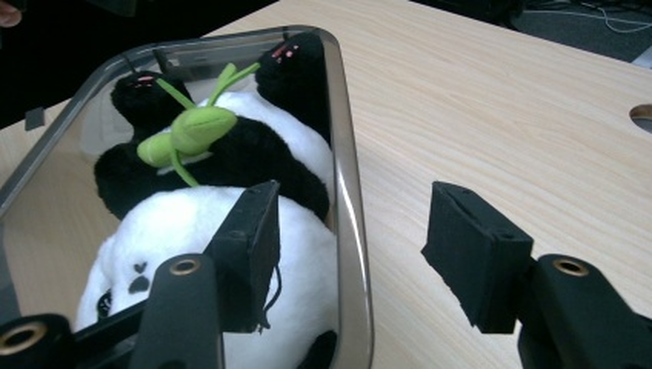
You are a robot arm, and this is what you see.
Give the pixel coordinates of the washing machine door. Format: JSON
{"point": null}
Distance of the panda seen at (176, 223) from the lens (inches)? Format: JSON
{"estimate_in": 5}
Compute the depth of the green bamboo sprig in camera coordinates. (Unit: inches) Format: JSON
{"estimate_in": 5}
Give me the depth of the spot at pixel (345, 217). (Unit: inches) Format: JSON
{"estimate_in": 5}
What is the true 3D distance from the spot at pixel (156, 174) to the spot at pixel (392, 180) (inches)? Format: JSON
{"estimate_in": 8}
